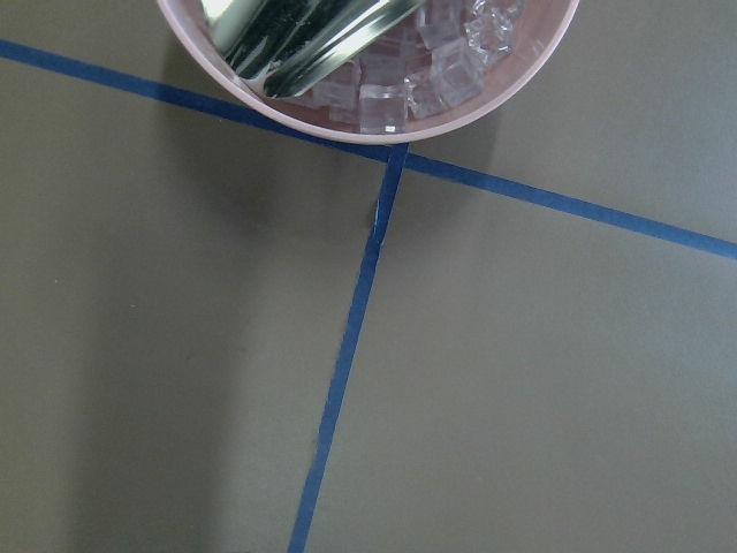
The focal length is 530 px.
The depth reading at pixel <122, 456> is 32.5cm.
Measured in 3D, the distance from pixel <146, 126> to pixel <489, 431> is 28.4cm.
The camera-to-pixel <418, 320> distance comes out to 33.7cm.
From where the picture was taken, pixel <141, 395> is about 32.4cm away.
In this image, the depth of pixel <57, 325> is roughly 31.7cm.
